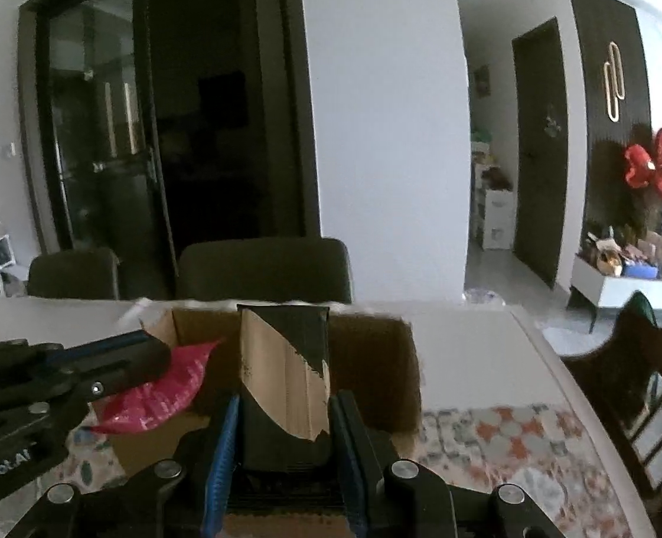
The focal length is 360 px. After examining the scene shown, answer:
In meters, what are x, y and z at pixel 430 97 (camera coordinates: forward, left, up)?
(1.224, -0.384, 0.643)

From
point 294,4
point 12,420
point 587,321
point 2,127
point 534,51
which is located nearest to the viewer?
point 12,420

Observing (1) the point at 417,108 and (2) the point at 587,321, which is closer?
(1) the point at 417,108

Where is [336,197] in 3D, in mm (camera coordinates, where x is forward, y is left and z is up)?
(1378, -26, 273)

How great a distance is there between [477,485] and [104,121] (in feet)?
6.31

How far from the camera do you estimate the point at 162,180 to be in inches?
59.72

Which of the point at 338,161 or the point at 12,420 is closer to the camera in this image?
the point at 12,420

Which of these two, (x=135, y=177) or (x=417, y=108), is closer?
(x=417, y=108)

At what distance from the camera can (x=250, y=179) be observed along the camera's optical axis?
1.56 metres

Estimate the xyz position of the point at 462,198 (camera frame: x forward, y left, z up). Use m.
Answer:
(1.346, -0.518, 0.281)

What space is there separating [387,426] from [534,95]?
128.88 inches

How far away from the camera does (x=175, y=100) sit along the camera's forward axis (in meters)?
1.41

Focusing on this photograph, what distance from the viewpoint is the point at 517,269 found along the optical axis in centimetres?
290.4

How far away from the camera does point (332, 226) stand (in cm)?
141.8

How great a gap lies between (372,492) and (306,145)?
1350 mm

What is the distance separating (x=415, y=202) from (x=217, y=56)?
105.2cm

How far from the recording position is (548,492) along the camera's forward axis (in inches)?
10.42

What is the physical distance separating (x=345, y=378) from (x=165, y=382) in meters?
0.21

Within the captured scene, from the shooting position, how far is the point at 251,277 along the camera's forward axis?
731 millimetres

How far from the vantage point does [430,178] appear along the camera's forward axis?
4.362 ft

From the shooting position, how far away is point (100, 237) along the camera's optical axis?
1.64m

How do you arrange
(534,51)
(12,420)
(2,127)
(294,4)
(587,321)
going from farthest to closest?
(534,51), (587,321), (2,127), (294,4), (12,420)
